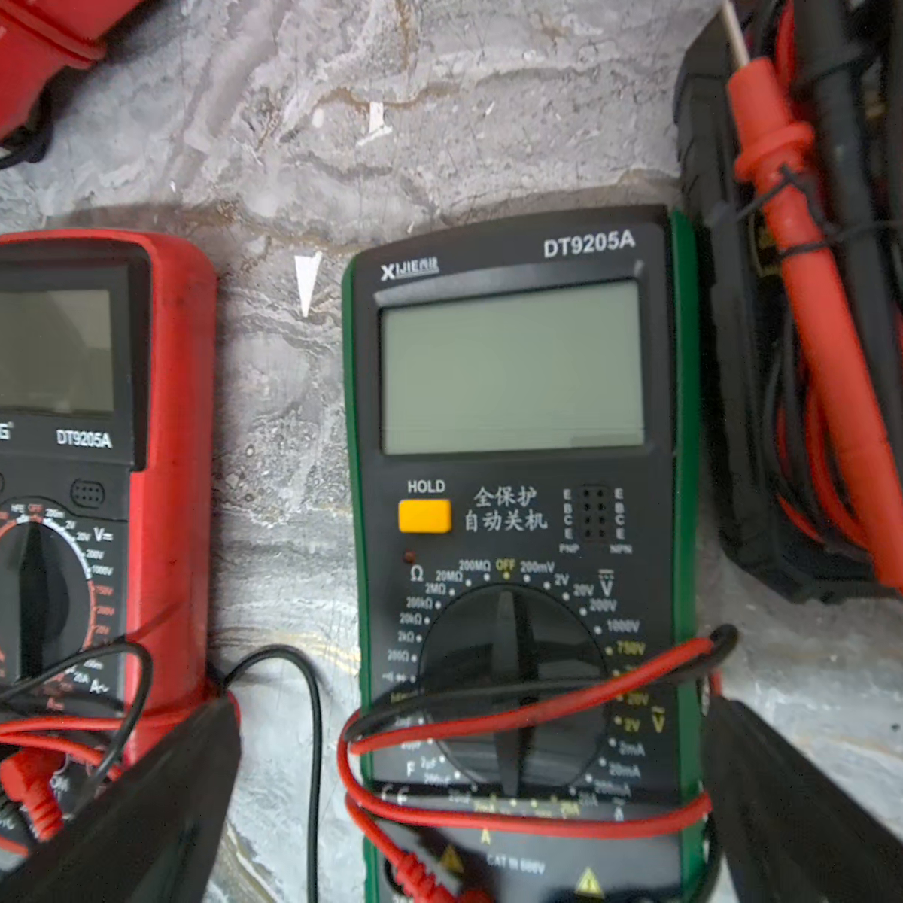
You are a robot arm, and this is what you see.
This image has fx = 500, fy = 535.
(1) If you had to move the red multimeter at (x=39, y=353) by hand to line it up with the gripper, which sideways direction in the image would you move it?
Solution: right
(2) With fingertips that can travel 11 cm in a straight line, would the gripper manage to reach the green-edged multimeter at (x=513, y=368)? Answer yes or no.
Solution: yes
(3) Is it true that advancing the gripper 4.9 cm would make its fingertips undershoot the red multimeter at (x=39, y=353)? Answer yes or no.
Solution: yes
